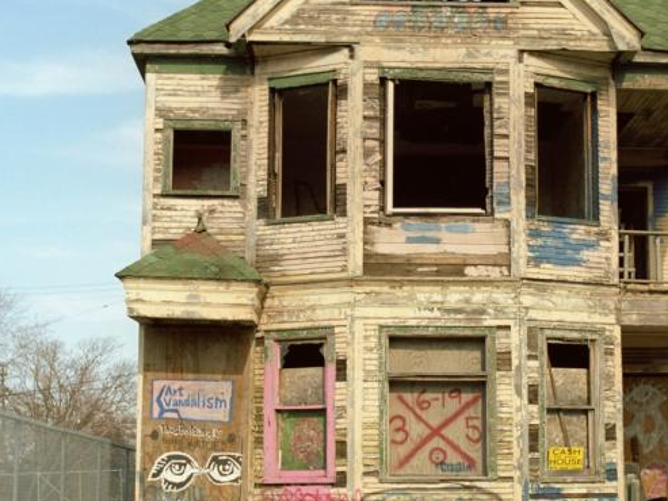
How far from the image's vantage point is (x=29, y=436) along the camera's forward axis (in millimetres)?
17179

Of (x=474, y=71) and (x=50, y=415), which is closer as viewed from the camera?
(x=474, y=71)

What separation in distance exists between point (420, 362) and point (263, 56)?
4.60m

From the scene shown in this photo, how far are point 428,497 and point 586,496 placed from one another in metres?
2.08

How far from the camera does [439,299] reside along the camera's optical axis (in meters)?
17.4

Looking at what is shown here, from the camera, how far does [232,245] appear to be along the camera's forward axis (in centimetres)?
1842

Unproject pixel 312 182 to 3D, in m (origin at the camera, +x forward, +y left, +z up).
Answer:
(20.32, 0.32, 1.00)

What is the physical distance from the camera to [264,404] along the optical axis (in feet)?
58.5

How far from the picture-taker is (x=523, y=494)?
17146 mm

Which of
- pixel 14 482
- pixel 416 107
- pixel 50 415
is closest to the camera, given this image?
pixel 14 482

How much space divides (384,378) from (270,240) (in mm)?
2412

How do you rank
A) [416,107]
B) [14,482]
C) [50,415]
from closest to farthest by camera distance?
[14,482]
[416,107]
[50,415]

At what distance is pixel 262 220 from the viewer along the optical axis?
1821cm

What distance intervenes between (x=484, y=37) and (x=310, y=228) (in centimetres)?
339

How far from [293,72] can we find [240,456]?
199 inches

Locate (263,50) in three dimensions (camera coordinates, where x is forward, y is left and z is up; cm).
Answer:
(1832, 93, 264)

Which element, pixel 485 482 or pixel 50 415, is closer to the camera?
pixel 485 482

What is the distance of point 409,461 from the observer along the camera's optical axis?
17296mm

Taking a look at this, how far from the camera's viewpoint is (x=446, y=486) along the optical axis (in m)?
17.1

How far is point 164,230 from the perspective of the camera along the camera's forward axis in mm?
18614

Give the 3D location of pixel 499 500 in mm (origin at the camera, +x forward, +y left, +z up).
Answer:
(17121, -2053, -3105)

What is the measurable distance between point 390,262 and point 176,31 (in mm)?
4456

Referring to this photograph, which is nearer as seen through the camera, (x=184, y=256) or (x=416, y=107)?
(x=184, y=256)
